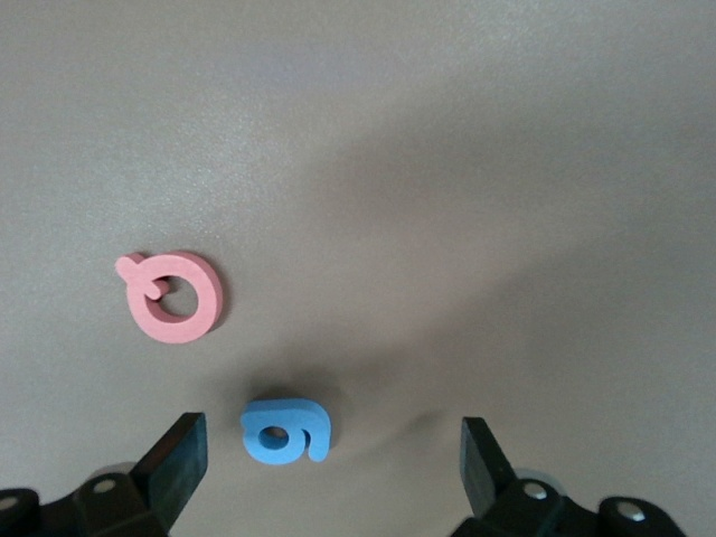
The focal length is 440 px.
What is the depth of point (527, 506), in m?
0.099
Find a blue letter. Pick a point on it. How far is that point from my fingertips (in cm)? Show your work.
Where the fingertips would meet: at (334, 437), depth ≈ 16.4 cm
Blue letter: at (285, 429), depth ≈ 16.2 cm
Ahead = object depth - fingertip depth = 16.2 - 16.4 = -0.2 cm
Right of the fingertips ≈ -1.8 cm
Down from the fingertips ≈ -0.4 cm
Total distance = √(ahead² + right² + down²) = √((-0.2)² + (-1.8)² + (-0.4)²) = 1.9 cm
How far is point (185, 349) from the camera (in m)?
0.163
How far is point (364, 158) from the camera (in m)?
0.147
